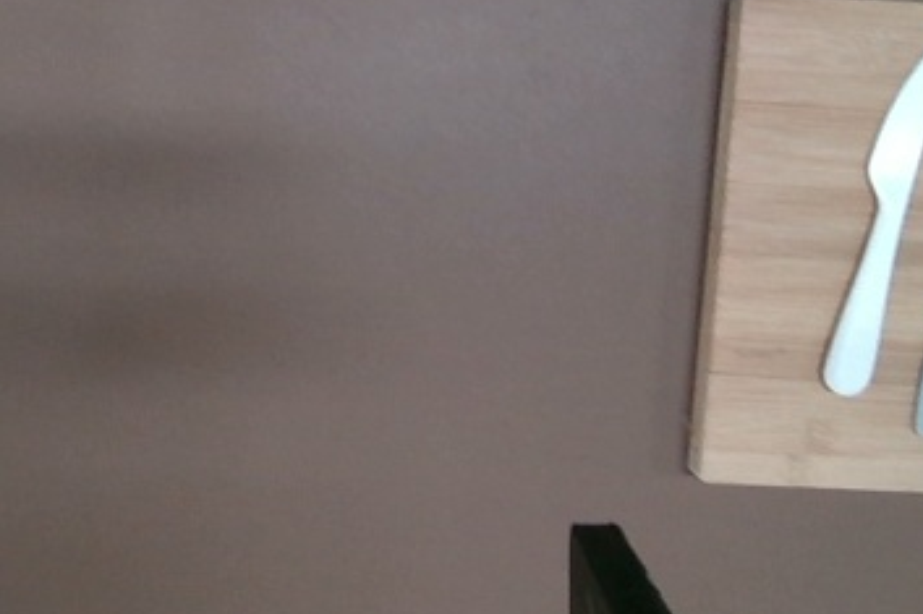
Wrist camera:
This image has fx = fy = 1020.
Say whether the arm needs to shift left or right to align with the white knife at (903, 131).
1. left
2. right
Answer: 2. right
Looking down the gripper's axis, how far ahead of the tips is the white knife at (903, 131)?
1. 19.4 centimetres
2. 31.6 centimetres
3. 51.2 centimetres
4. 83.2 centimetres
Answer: 2. 31.6 centimetres
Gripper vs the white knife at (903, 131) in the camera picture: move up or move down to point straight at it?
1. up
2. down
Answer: 1. up
